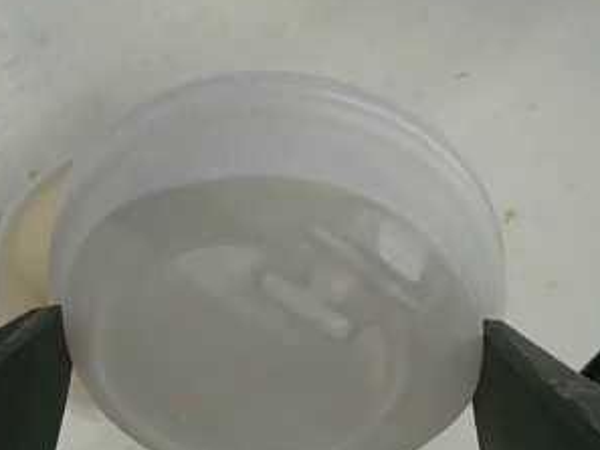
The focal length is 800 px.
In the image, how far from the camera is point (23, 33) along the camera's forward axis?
331mm

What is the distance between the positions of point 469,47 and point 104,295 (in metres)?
0.321

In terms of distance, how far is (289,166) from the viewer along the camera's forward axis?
0.122m

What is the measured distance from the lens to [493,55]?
42.3cm

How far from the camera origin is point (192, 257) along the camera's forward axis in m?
0.131

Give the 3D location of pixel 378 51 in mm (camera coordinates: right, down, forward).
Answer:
(39, -86, 396)

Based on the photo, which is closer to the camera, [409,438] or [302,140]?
[302,140]

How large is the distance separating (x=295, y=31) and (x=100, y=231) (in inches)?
10.41

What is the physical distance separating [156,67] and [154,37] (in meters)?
0.013

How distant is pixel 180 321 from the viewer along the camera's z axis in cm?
13.9

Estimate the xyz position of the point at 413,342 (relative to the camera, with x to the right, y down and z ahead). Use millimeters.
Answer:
(19, 20, 135)

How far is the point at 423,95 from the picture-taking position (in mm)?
408

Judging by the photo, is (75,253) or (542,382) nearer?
(542,382)

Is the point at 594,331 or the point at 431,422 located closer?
the point at 431,422

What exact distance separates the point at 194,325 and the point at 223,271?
13mm

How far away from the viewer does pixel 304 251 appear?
0.128 meters

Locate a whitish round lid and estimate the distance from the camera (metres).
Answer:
(279,277), 0.131 metres

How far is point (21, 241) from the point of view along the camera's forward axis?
0.226 m
